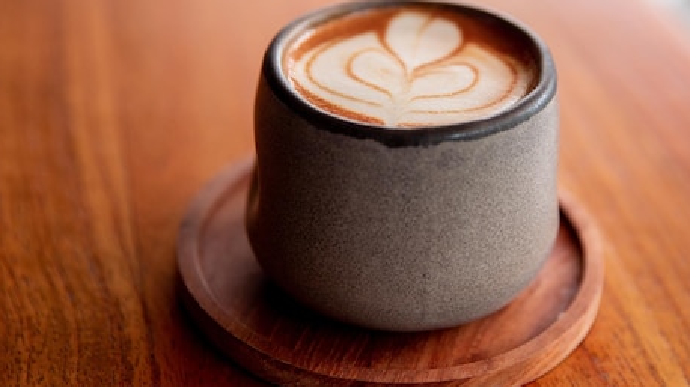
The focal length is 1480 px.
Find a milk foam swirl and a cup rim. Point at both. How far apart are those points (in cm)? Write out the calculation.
Milk foam swirl: at (410, 74), depth ≈ 42.3 cm
Cup rim: at (407, 134), depth ≈ 37.8 cm
Difference across the image ≈ 1.7 cm
Depth difference = 42.3 - 37.8 = 4.5 cm
Total distance = √(difference across the image² + depth difference²) = √(1.7² + 4.5²) = 4.8 cm
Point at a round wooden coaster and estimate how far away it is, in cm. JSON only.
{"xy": [378, 353], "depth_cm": 41.2}
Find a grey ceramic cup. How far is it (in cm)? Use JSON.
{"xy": [404, 198], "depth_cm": 38.4}
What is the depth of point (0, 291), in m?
0.44
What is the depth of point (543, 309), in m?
0.43
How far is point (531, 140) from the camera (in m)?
0.39
